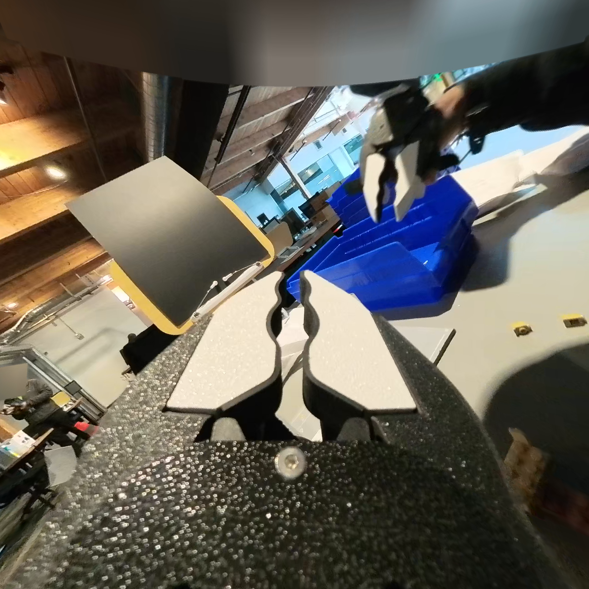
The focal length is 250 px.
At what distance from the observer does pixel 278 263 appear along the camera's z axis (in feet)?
7.054

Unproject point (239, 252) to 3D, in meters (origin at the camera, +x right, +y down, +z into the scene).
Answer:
(-0.141, -0.106, 0.628)

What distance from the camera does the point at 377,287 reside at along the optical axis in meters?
0.359

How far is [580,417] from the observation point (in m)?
0.148

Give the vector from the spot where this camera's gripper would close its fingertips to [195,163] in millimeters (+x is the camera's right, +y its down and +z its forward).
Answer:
(-1453, -1901, 3476)

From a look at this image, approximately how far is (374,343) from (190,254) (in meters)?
0.598

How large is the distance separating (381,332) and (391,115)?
1.128 ft

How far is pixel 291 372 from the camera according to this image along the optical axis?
0.411 meters

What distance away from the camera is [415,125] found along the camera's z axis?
11.71 inches

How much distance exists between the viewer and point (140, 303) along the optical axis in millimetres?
546

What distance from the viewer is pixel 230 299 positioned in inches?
4.04

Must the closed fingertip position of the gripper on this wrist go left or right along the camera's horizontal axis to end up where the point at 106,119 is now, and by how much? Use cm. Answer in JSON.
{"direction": "left", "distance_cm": 222.8}

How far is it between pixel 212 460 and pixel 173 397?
0.023m

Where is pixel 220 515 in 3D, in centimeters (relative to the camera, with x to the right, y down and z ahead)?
(-1.3, 3.8, 4.2)

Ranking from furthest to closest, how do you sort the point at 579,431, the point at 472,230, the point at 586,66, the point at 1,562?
the point at 1,562
the point at 472,230
the point at 586,66
the point at 579,431

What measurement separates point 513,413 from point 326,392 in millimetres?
185

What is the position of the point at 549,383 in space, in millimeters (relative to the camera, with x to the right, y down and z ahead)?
(178, 62, 172)

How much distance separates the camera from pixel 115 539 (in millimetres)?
40

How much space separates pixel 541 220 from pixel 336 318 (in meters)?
0.399

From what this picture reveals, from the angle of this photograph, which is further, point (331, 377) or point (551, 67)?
point (551, 67)

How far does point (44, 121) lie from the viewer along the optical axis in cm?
262.9

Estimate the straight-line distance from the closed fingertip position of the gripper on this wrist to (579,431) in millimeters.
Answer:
189

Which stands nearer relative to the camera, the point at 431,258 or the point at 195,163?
the point at 431,258

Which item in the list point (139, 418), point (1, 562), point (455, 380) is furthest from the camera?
point (1, 562)

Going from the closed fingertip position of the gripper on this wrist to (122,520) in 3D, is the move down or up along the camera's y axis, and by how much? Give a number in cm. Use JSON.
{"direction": "down", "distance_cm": 4.9}

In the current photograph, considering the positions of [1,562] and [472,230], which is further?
[1,562]

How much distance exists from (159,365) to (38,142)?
12.980 ft
